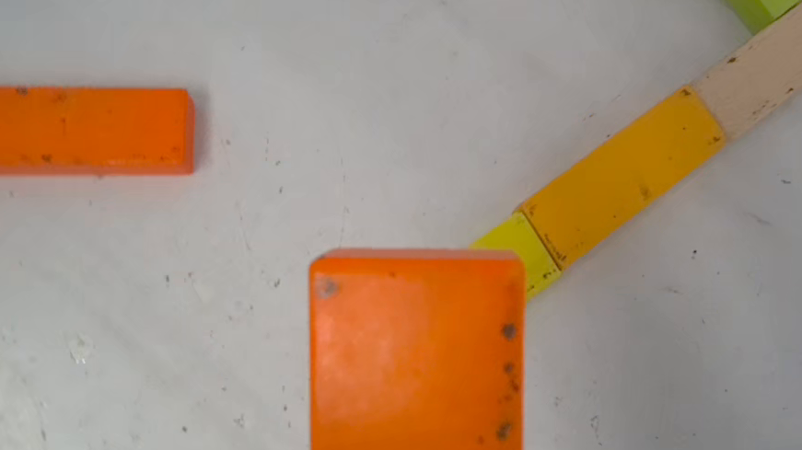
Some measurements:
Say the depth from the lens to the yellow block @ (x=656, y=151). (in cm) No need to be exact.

I'd estimate 25 cm.

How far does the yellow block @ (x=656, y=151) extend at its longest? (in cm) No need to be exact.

That's around 9 cm.

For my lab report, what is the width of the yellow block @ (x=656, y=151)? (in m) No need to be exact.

Approximately 0.03 m.

